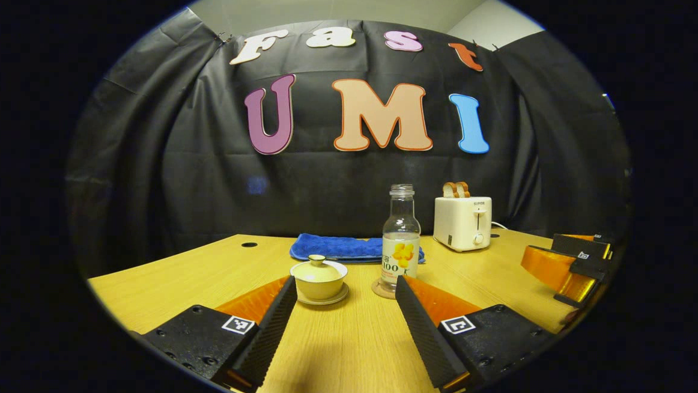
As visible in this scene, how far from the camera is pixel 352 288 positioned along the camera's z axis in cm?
29.7

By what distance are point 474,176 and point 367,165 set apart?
403 millimetres

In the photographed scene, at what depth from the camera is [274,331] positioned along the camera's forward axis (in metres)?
0.077

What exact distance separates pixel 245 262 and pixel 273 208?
0.290m

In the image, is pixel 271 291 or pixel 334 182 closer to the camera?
pixel 271 291

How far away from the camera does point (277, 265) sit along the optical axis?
0.404 metres

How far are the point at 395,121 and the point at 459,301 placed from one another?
642 mm

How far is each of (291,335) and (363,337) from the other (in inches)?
3.33

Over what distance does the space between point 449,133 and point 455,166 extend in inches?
5.62

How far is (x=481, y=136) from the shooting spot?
1.936 feet

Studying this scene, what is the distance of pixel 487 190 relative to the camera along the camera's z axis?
1.903 ft

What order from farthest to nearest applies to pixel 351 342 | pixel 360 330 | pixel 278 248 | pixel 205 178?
1. pixel 205 178
2. pixel 278 248
3. pixel 360 330
4. pixel 351 342

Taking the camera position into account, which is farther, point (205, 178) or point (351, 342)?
point (205, 178)

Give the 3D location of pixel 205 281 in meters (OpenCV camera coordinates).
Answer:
(-0.272, 0.183, 0.253)

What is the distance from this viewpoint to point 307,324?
18.9 cm

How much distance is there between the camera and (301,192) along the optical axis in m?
0.651

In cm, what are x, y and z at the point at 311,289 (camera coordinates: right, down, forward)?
(-5.2, 14.8, 23.5)

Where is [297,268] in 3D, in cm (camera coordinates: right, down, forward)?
(-7.6, 12.2, 25.9)

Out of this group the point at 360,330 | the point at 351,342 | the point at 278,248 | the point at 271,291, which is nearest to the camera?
the point at 271,291

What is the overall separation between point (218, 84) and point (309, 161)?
0.663m

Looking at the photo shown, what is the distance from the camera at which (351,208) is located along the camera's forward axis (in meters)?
0.655

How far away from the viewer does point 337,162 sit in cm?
63.4

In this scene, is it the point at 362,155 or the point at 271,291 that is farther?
the point at 362,155
